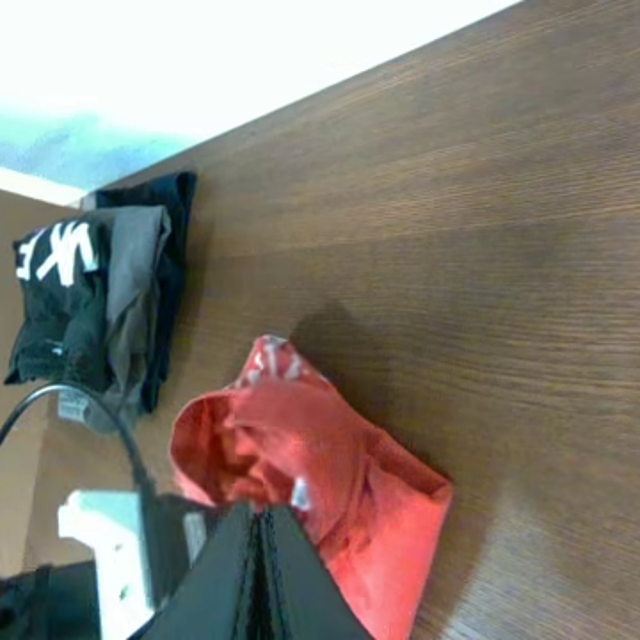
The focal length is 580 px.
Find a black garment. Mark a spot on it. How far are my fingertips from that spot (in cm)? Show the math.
Where the fingertips would meet: pixel (256, 530), depth ~ 9.5 cm
Black garment: pixel (63, 251), depth ~ 69.9 cm
Forward = object depth - fingertip depth = 69.9 - 9.5 = 60.4 cm
Right of the fingertips ~ -23.6 cm
Down from the fingertips ~ -11.6 cm
Distance = sqrt(forward**2 + right**2 + down**2) = sqrt(60.4**2 + (-23.6)**2 + (-11.6)**2) = 65.9 cm
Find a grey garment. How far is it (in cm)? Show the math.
Pixel: (139, 224)
Edges: (125, 206), (143, 381)
Span in the image = sqrt((143 - 125)**2 + (381 - 206)**2) = 176 px
Real span ~ 20.4 cm
Distance = focal length * real span / span in the image = 580 * 20.4 / 176 = 67.2 cm
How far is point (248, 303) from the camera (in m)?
0.57
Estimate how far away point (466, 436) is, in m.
0.35
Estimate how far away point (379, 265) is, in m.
0.43
